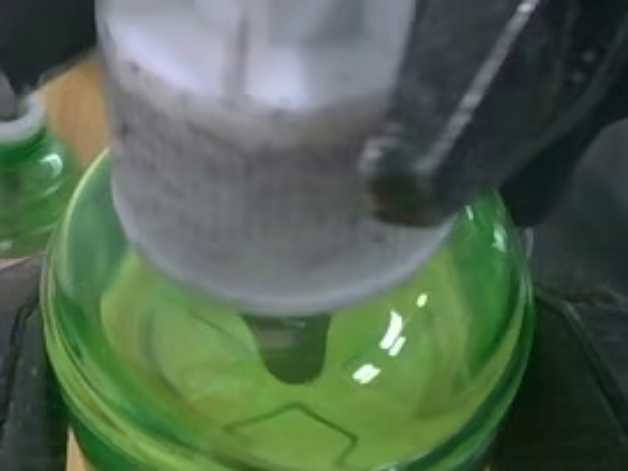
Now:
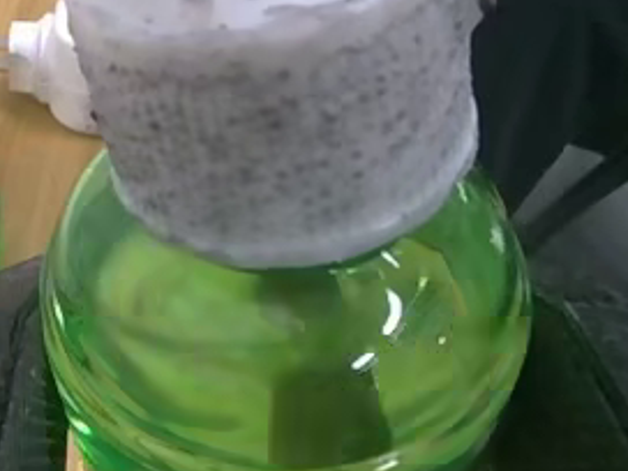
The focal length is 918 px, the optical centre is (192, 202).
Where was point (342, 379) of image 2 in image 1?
moved
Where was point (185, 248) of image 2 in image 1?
moved
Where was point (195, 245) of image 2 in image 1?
moved
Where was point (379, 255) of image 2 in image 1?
moved
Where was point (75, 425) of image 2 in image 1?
on the gripper
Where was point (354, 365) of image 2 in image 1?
moved
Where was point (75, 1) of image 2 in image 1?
moved
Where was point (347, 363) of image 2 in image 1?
moved
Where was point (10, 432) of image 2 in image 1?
on the gripper
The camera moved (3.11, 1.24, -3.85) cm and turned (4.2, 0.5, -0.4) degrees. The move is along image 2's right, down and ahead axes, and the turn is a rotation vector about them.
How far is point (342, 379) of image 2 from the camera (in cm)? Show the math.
Same point in image 1: it moved, so can't triangulate
Depth by eye ≈ 6.7 cm
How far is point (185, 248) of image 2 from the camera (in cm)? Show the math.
Same point in image 1: it moved, so can't triangulate
Depth by eye ≈ 6.3 cm
